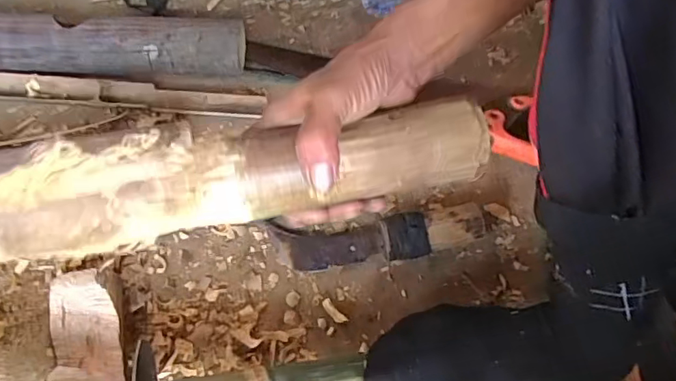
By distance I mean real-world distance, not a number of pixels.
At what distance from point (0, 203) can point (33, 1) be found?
2.030 ft

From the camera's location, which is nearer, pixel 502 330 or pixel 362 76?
pixel 362 76

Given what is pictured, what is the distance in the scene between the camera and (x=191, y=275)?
550 millimetres

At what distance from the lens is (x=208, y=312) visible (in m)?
0.526

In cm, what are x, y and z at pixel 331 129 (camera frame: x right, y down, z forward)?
(-0.5, -3.8, 32.5)

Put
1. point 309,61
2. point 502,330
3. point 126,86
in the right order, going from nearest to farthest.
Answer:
1. point 502,330
2. point 126,86
3. point 309,61

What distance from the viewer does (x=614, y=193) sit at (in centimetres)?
30.3

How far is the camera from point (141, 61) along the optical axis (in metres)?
0.665

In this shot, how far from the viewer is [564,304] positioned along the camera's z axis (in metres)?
0.459

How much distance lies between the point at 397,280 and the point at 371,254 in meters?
0.040

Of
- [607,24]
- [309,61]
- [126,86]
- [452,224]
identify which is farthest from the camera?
[309,61]

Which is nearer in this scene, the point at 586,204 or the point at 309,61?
the point at 586,204

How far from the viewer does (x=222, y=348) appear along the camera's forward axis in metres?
0.505

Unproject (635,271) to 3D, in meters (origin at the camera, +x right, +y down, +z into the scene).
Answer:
(0.195, 0.055, 0.369)

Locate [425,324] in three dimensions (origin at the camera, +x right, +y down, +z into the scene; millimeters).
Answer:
(76, 121, 468)

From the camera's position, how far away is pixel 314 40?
78.2 cm

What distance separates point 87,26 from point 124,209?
0.425m

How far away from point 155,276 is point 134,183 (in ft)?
0.811

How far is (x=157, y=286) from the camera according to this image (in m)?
0.534

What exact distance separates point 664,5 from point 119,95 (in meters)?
0.599

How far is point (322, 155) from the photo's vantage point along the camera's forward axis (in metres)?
0.324

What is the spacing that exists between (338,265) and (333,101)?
0.280 m

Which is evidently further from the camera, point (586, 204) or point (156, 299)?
point (156, 299)
